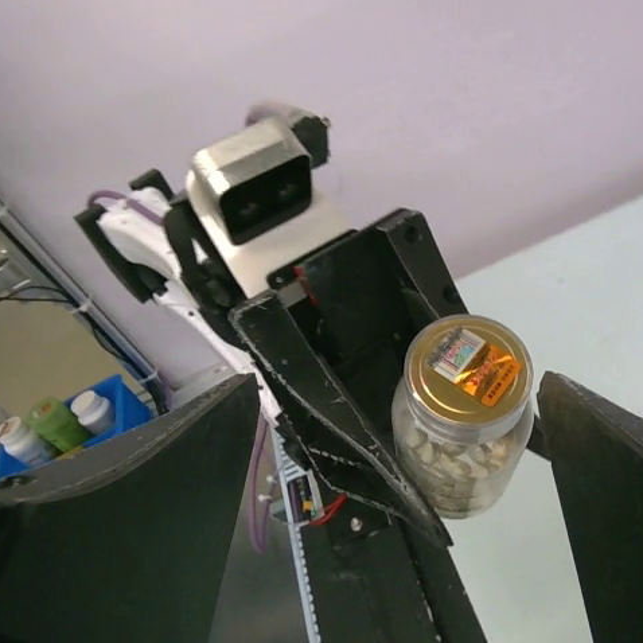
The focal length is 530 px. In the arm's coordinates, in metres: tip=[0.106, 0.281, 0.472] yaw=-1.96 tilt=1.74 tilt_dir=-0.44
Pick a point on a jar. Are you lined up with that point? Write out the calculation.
Jar: pixel (463, 404)
Going straight down, the gripper lands at: (435, 470)
Error right in the picture ≈ 0.016 m
Error up in the picture ≈ 0.004 m
Picture right, in the arm's axes = (cos(yaw), sin(yaw)) = (cos(-1.96), sin(-1.96)) = (-0.379, -0.925)
Picture up, in the arm's axes = (-sin(yaw), cos(yaw)) = (0.925, -0.379)
Move = error right · picture right + error up · picture up = 0.016 · (-0.379, -0.925) + 0.004 · (0.925, -0.379) = (-0.002, -0.016) m
Target = tip + move = (0.106, 0.281) + (-0.002, -0.016) = (0.104, 0.265) m
Distance to move = √((-0.002)² + (-0.016)²) = 0.016 m
Lined up (within 0.02 m)? 0.016 < 0.02, so yes
